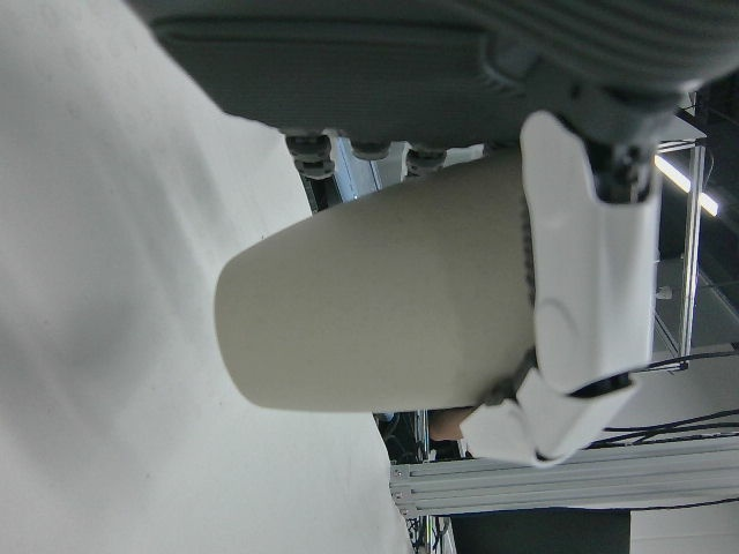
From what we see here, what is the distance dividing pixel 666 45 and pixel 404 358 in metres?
0.08

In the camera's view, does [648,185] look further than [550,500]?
No

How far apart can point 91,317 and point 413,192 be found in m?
0.15

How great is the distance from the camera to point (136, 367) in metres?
0.23

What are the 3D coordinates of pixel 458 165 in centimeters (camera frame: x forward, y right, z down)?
(12.9, 2.1, -2.6)

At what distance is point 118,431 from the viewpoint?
8.26 inches

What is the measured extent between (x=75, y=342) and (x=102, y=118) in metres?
0.10

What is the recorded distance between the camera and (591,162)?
2.93 inches

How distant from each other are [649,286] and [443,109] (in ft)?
0.14

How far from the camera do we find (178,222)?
10.85 inches

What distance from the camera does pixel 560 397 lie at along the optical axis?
0.09 meters

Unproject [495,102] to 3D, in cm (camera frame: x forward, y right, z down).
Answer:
(8.5, 2.0, -2.8)

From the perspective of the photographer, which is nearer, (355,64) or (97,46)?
(355,64)

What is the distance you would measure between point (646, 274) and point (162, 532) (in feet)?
0.74

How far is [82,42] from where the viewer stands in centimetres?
22.3

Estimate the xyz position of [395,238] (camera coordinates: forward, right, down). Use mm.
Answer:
(123, 6, -8)

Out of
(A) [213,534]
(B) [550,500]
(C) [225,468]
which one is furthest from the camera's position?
(B) [550,500]

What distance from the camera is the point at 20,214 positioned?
17.9 cm

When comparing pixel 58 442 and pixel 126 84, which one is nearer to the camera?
pixel 58 442

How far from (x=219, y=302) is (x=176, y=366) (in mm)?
124

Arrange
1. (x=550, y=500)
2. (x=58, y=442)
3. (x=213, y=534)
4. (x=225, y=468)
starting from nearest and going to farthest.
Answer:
(x=58, y=442), (x=213, y=534), (x=225, y=468), (x=550, y=500)

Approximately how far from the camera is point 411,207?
0.408 ft

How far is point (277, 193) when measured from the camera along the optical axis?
0.43m
